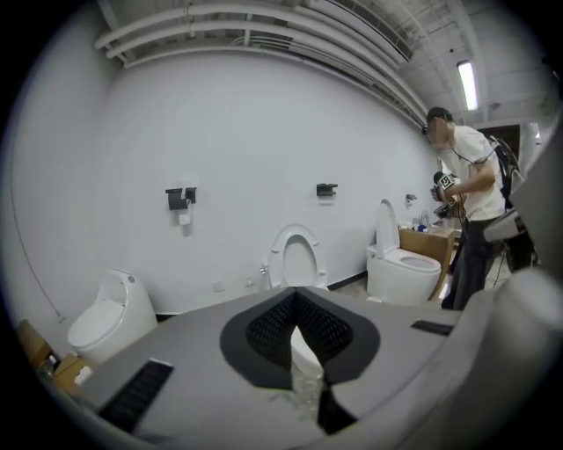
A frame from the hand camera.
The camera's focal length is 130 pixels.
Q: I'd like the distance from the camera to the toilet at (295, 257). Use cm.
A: 77.2 cm
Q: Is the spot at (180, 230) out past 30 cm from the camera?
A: Yes
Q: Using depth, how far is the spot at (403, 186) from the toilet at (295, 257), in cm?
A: 208.2 cm
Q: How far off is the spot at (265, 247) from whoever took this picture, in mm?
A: 1003 mm
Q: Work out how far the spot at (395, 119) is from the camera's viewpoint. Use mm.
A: 1559 mm
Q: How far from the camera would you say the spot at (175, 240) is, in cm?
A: 75.6 cm
